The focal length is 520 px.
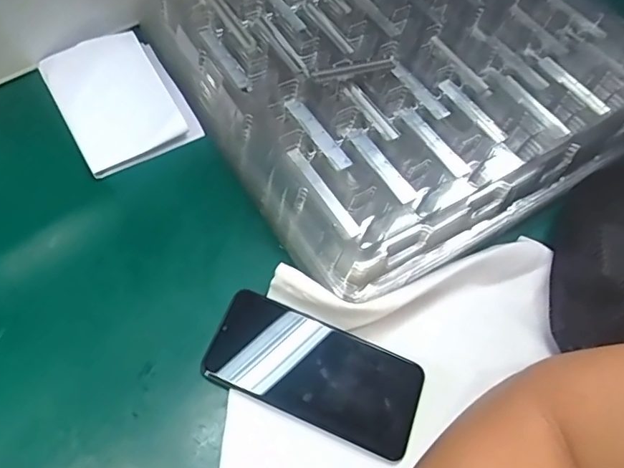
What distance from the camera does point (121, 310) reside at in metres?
0.396

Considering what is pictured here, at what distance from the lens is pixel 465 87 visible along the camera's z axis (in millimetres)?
497

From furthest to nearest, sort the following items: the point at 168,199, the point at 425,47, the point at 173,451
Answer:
the point at 425,47, the point at 168,199, the point at 173,451

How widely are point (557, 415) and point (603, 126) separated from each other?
29.2 cm

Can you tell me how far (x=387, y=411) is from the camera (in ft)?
1.257

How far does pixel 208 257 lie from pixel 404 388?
181mm

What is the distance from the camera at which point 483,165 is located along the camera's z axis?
44.9 centimetres

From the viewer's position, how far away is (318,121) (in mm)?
447

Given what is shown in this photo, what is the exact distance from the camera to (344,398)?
38.4 cm

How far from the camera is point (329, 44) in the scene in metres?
0.501

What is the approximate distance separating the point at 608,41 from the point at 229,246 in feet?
1.498

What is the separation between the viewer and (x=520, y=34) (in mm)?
538

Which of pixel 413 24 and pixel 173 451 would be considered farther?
pixel 413 24

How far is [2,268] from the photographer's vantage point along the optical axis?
0.398 meters

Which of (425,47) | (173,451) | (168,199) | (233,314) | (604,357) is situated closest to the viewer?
(604,357)

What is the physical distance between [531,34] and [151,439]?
51.8 cm

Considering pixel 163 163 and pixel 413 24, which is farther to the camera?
pixel 413 24

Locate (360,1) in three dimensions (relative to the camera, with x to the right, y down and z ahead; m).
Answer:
(0.051, -0.248, 0.542)

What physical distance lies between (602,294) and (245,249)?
0.911ft

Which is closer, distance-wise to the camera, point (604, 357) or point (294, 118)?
point (604, 357)

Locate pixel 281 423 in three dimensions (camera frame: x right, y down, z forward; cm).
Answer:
(-2.2, 13.2, 37.1)

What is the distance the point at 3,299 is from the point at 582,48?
599 millimetres

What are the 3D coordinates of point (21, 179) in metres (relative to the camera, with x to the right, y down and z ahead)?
(-0.252, -0.047, 0.433)
